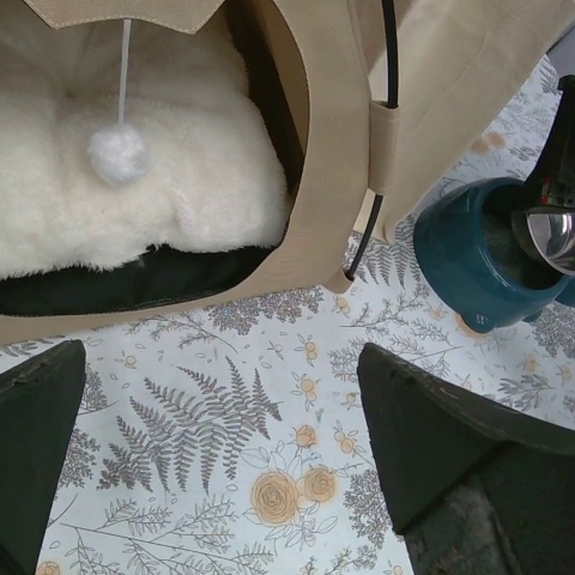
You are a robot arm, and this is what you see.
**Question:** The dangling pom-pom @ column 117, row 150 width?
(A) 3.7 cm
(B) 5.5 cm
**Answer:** A

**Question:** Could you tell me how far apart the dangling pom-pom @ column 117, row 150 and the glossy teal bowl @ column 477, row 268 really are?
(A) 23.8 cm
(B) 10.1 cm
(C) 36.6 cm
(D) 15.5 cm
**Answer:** C

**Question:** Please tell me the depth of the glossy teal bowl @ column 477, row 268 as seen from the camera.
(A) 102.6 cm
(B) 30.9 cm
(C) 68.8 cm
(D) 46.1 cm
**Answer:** D

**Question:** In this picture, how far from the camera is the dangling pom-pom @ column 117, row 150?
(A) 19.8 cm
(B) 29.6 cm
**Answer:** B

